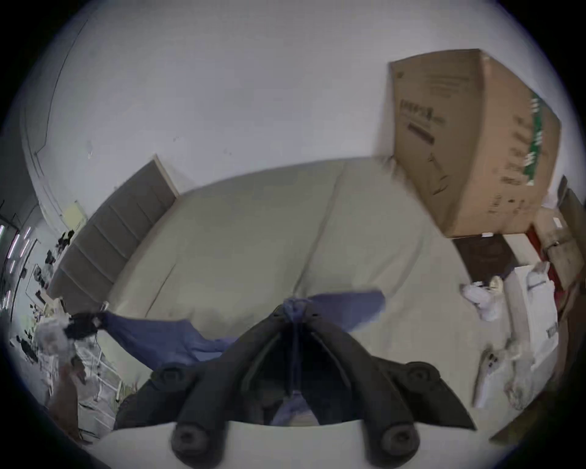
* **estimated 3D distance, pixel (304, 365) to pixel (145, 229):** 49.4 in.
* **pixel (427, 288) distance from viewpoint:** 11.9 in.
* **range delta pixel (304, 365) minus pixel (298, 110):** -24.7 in.
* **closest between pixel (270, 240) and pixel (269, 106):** Pixel (270, 240).
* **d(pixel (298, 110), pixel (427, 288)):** 34.4 in.
